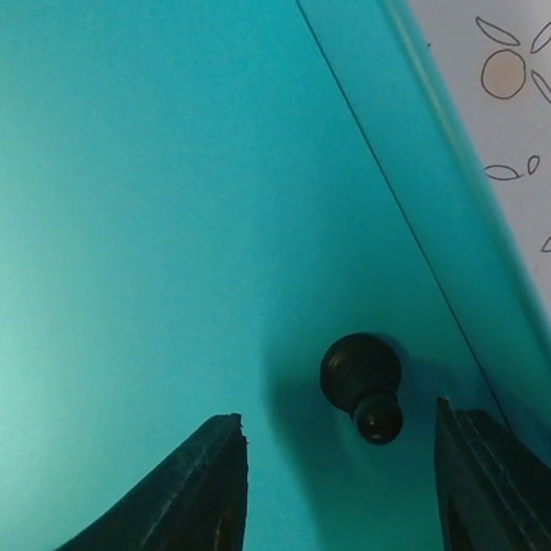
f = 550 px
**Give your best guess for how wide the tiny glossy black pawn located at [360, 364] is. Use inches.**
0.6 inches.

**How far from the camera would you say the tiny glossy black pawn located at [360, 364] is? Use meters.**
0.106 meters.

